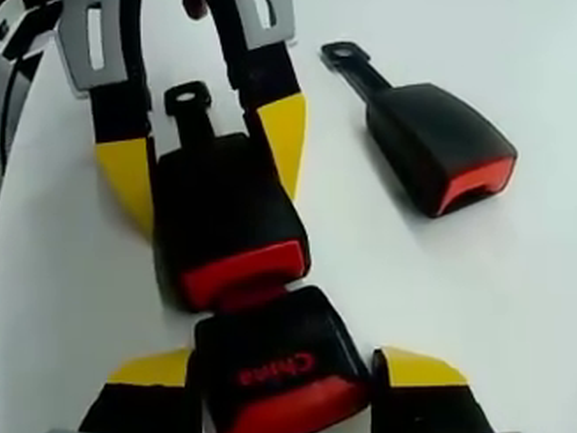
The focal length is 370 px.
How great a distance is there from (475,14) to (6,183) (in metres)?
0.43

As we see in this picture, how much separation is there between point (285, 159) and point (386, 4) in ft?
0.82

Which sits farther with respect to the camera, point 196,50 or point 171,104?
point 196,50

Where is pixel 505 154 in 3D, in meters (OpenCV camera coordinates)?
(0.100, -0.027, 0.149)

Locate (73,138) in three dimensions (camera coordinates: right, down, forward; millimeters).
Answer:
(-135, -48, 202)

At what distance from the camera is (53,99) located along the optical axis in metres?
0.23

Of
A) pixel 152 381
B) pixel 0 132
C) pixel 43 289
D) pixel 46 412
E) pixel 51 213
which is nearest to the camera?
pixel 152 381

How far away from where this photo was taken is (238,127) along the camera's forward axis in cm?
19.9

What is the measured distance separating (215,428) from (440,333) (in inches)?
3.47

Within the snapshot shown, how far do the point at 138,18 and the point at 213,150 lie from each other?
0.219 feet

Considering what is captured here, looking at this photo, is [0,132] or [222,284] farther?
[0,132]

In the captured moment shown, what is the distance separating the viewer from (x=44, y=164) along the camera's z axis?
0.621ft

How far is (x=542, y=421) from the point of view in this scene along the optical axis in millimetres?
103

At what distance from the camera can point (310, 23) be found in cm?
28.0

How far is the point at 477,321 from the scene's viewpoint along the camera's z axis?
132 millimetres

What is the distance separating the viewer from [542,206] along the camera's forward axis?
0.536ft

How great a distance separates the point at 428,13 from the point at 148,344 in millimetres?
349

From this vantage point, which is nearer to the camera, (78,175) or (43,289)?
(43,289)

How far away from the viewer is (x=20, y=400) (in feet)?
0.36

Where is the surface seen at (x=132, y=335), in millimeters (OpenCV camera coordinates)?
(-60, 47, 132)

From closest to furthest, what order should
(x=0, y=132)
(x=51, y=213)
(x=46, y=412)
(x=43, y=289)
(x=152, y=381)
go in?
(x=152, y=381), (x=46, y=412), (x=43, y=289), (x=51, y=213), (x=0, y=132)

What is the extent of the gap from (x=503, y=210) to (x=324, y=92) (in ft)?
0.41

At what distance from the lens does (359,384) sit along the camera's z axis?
104 millimetres
